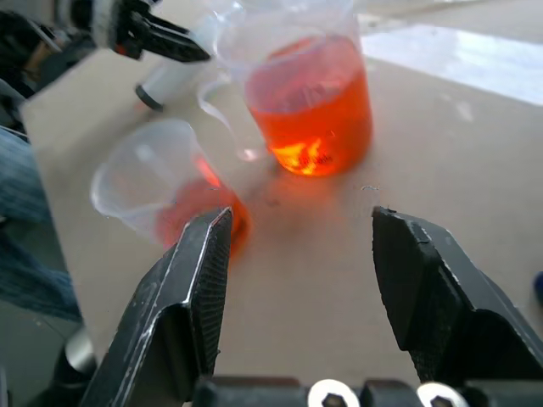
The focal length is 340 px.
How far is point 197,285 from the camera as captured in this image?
0.211 feet

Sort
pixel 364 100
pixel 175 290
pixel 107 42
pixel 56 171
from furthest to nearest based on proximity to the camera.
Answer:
pixel 56 171 > pixel 107 42 > pixel 364 100 > pixel 175 290

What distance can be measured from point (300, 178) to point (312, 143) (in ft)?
0.136

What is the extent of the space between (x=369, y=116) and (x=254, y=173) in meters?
0.102

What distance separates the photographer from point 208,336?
0.069 m

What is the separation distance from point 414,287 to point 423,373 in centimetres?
1.8

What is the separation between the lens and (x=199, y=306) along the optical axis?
0.215ft

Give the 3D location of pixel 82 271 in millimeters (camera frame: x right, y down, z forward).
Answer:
(-165, 58, 300)

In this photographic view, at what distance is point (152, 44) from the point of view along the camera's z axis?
1.013ft

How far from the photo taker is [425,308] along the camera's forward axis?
72 mm

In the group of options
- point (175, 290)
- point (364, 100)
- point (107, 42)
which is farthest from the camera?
point (107, 42)

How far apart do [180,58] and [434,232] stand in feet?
1.022

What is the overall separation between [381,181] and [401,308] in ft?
0.538

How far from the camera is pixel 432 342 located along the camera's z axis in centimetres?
7.0

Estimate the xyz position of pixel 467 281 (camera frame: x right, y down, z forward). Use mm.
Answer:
(38, 14, 64)

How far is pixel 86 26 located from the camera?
0.944 feet

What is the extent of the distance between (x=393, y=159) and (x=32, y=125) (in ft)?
1.910

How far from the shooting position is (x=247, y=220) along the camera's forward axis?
0.836 feet

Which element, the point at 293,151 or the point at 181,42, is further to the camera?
the point at 181,42

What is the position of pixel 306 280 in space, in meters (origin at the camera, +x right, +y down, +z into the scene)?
(0.024, 0.046, 0.211)

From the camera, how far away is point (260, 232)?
0.248 meters

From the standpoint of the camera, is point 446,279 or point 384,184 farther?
point 384,184

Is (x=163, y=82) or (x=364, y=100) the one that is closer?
(x=364, y=100)
